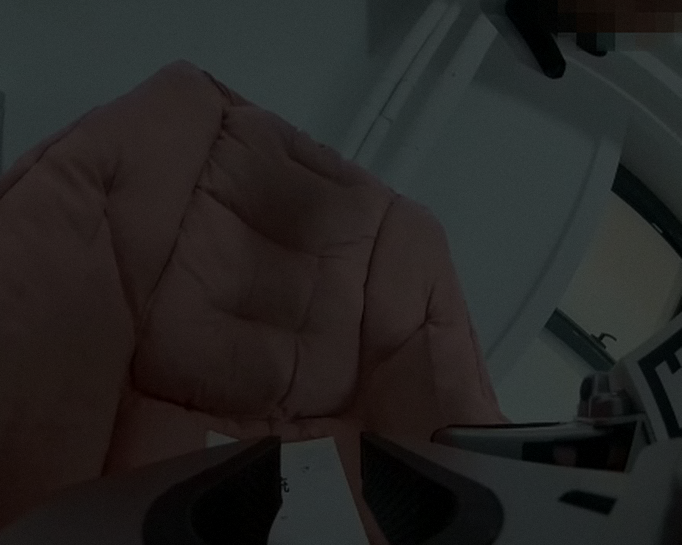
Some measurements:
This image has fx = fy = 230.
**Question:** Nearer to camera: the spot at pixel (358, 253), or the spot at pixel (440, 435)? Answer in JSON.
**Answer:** {"answer": "spot at pixel (440, 435)"}

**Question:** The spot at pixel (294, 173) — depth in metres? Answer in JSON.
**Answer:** {"answer_m": 0.38}

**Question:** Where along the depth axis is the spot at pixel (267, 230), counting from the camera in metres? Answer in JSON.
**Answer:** {"answer_m": 0.37}

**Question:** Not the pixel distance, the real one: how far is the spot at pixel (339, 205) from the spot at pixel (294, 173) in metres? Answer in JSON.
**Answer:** {"answer_m": 0.10}

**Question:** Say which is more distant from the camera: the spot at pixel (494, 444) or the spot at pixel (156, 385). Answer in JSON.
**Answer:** {"answer": "spot at pixel (156, 385)"}

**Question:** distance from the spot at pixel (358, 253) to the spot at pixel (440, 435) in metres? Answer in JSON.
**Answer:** {"answer_m": 0.36}

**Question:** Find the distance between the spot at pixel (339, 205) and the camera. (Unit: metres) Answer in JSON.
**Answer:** {"answer_m": 0.43}

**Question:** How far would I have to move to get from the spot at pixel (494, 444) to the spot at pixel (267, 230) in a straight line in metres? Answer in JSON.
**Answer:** {"answer_m": 0.38}

